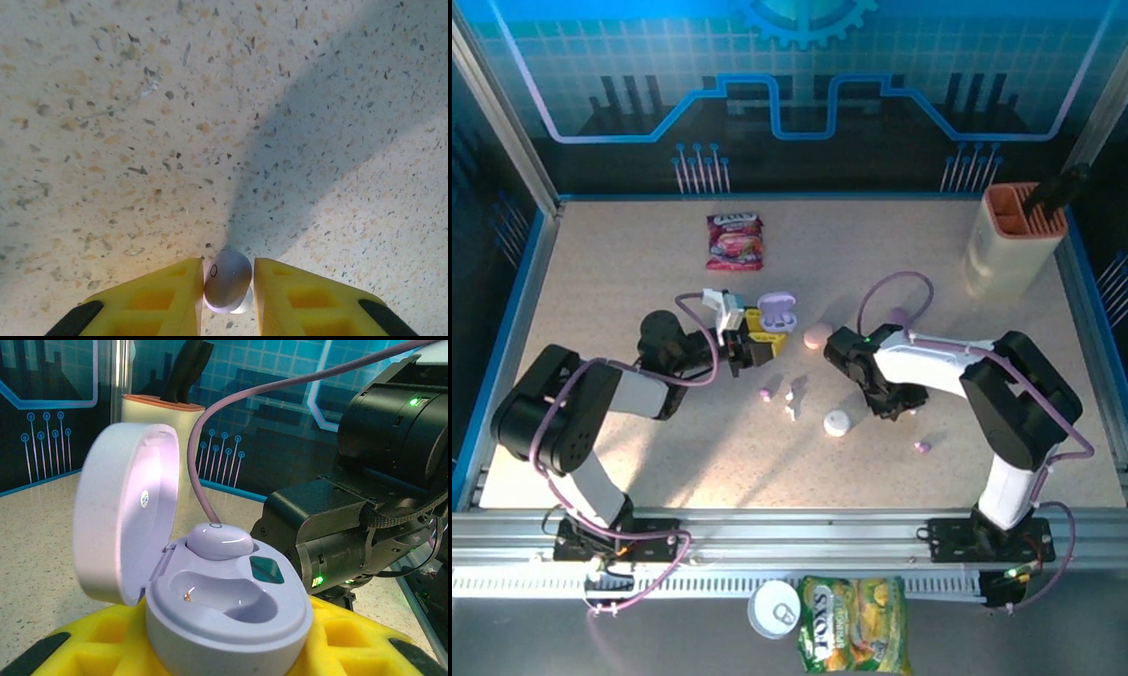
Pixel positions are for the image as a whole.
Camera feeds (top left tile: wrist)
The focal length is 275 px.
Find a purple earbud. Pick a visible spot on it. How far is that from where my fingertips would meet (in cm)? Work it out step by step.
Where the fingertips would meet: pixel (229, 272), depth: about 9.3 cm
Purple earbud: pixel (225, 280), depth: about 9.0 cm
Forward = object depth - fingertip depth = 9.0 - 9.3 = -0.3 cm
Right of the fingertips: about -0.1 cm
Down from the fingertips: about 0.1 cm
Straight-line distance = sqrt(forward^2 + right^2 + down^2) = sqrt((-0.3)^2 + (-0.1)^2 + 0.1^2) = 0.3 cm
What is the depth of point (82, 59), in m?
0.06
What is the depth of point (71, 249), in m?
0.08
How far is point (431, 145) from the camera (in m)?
0.14
